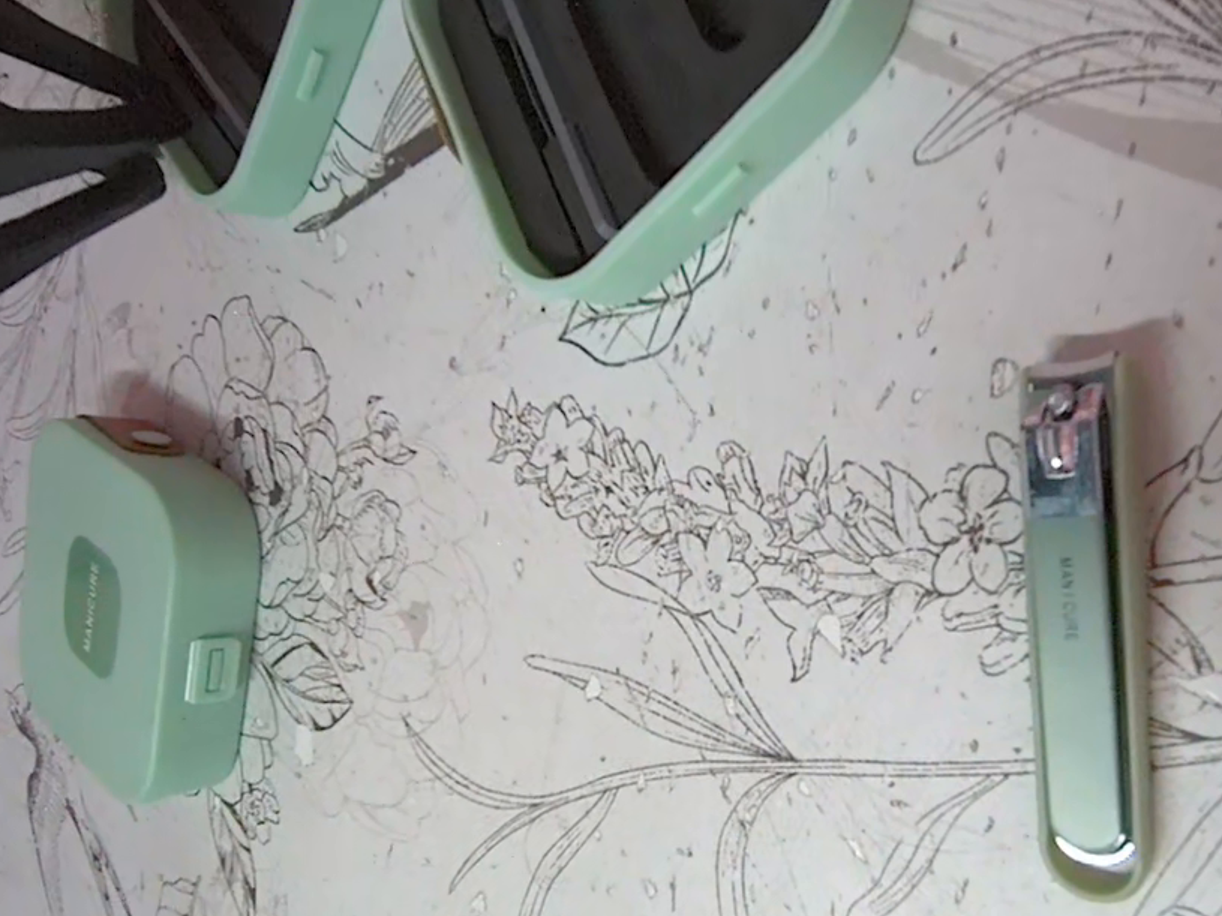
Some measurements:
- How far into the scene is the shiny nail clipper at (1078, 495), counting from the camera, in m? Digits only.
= 0.164
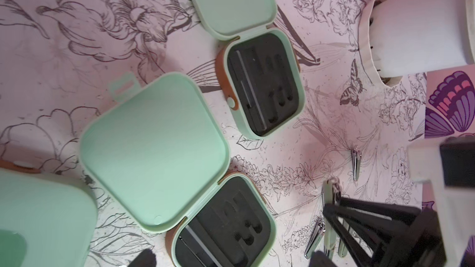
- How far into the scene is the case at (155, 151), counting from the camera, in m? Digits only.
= 0.176
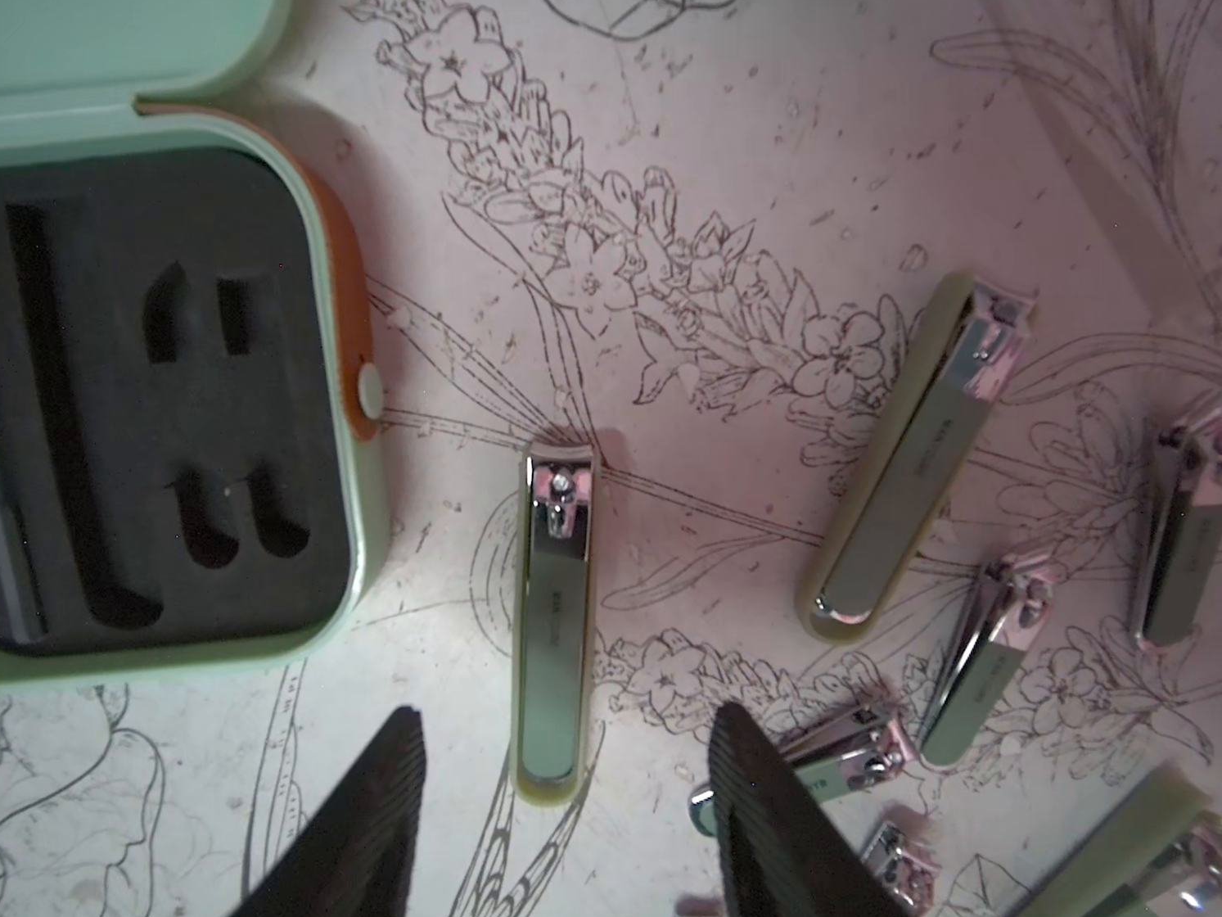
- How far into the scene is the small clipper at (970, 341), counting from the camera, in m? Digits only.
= 0.118
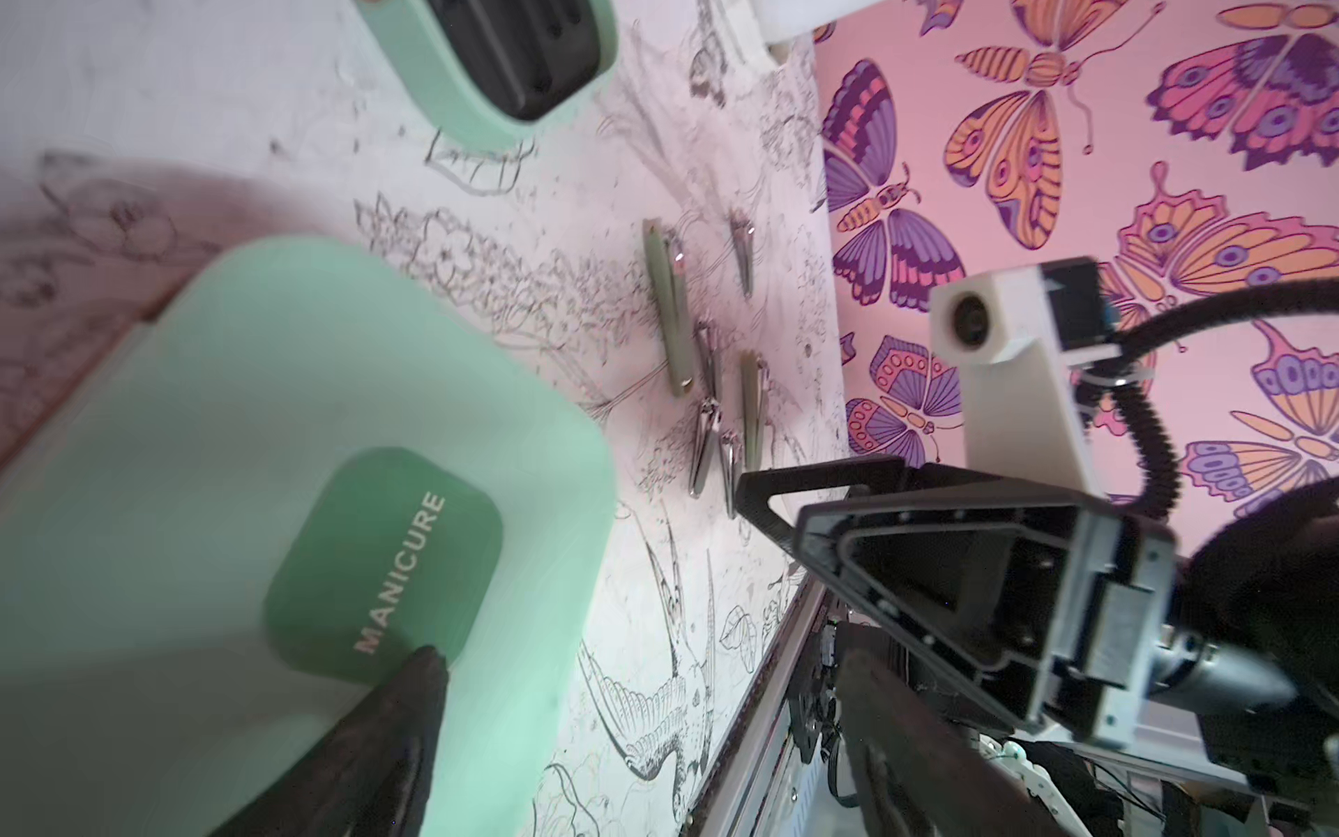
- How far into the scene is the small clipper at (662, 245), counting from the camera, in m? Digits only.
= 0.238
